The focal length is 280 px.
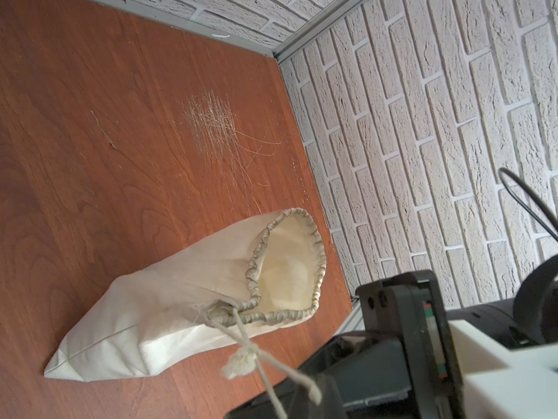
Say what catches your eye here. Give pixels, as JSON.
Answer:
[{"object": "thin white cord", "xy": [249, 347]}, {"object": "bag", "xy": [166, 298]}]

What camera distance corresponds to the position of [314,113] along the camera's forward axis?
827 millimetres

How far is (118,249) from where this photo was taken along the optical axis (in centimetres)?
41.9

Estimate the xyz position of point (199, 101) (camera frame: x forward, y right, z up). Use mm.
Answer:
(582, -147, 191)

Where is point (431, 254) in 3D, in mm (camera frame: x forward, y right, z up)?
(676, 400, -111)

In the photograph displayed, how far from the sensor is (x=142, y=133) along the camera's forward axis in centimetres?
48.7

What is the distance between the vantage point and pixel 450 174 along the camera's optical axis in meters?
0.62

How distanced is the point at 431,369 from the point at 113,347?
0.23 metres

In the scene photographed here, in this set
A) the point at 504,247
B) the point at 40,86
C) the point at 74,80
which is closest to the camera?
the point at 40,86

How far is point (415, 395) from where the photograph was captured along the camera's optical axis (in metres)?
0.11

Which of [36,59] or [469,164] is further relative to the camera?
[469,164]

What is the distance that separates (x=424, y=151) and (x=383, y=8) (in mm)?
327

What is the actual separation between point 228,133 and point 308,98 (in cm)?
32.7

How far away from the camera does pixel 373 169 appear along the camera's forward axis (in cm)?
74.0

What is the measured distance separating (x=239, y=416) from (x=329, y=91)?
78.3cm

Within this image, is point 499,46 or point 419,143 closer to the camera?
point 499,46

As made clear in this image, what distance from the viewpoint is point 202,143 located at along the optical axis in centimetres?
56.3

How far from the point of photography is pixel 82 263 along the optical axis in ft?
1.27
